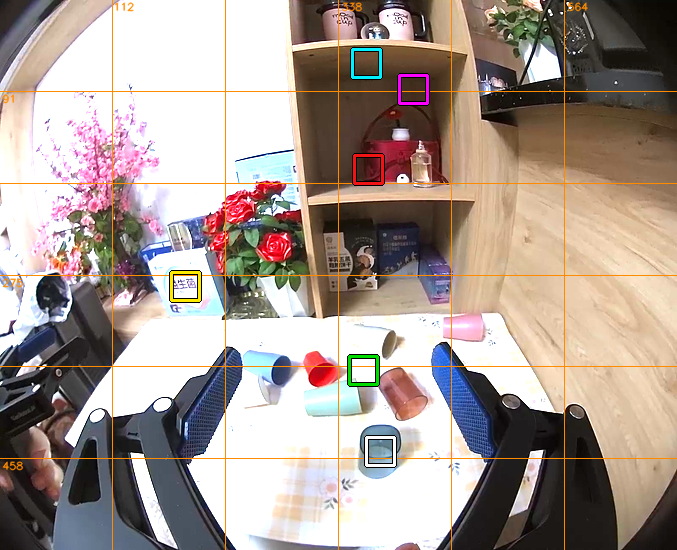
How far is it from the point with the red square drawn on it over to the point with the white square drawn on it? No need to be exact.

30in

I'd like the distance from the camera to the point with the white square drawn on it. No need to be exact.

It's 14in away.

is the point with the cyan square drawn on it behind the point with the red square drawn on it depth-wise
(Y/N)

N

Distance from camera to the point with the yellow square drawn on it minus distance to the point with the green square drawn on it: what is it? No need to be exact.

Roughly 10in.

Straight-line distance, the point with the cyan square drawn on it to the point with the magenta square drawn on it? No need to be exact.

I'd say 11in.

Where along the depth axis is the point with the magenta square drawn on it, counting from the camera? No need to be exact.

Approximately 28in.

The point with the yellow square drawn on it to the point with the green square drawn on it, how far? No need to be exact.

Just about 27in.

